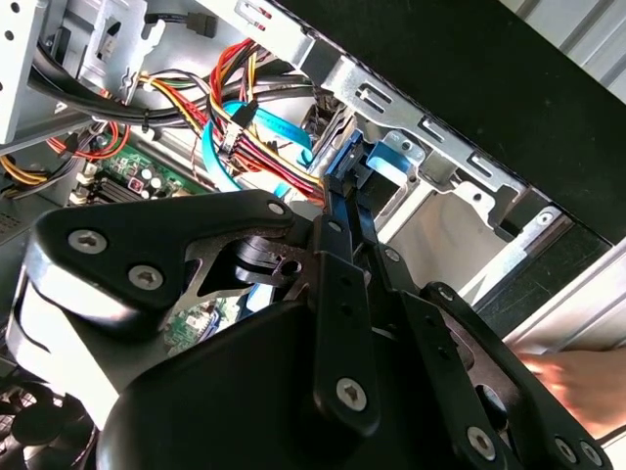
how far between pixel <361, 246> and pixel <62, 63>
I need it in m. Straight line: 0.28 meters.
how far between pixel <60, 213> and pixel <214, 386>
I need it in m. Straight line: 0.04 meters.
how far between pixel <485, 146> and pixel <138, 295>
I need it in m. Straight line: 0.11 meters.
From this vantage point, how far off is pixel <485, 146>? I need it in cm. Its depth is about 13 centimeters.
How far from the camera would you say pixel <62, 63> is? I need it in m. 0.28 meters.
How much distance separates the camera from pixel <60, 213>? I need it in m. It's roughly 0.07 meters from the lens.
